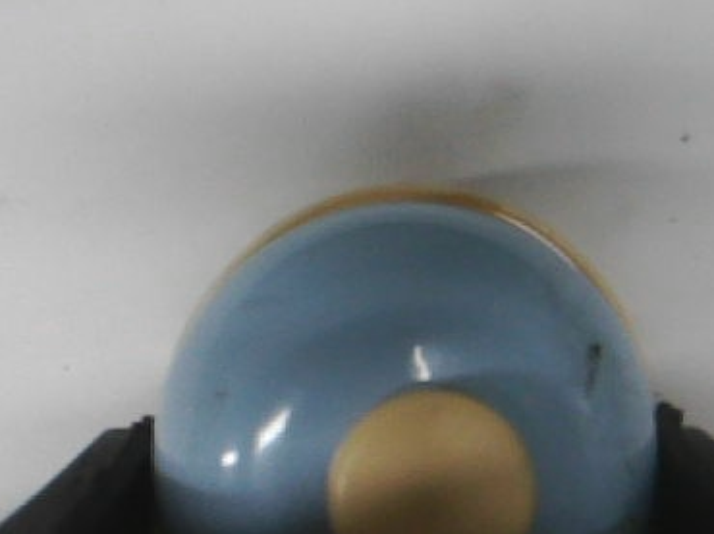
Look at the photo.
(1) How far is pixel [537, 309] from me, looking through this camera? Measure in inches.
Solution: Depth: 4 in.
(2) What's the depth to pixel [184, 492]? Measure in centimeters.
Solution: It's 10 cm away.
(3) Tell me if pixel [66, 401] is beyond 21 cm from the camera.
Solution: No
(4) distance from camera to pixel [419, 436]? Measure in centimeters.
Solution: I'd say 9 cm.
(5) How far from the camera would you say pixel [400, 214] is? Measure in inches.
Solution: Roughly 4 in from the viewpoint.
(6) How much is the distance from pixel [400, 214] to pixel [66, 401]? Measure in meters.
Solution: They're about 0.07 m apart.
